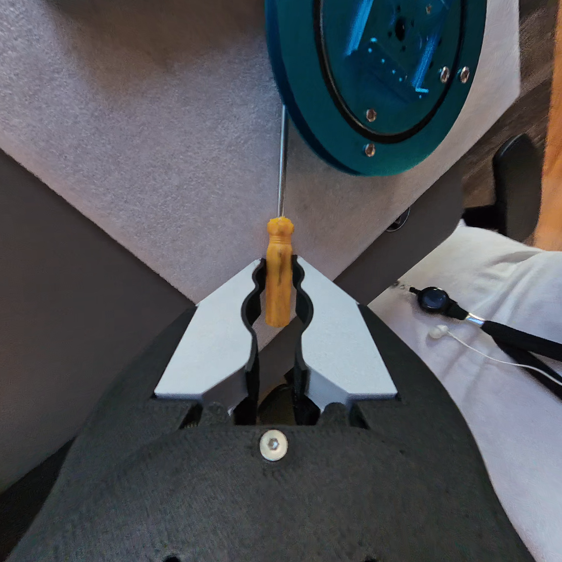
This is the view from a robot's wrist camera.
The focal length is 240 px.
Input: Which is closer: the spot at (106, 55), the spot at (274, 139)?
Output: The spot at (106, 55)
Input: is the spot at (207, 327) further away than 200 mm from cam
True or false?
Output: False
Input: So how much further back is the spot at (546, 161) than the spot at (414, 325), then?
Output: 1176 mm
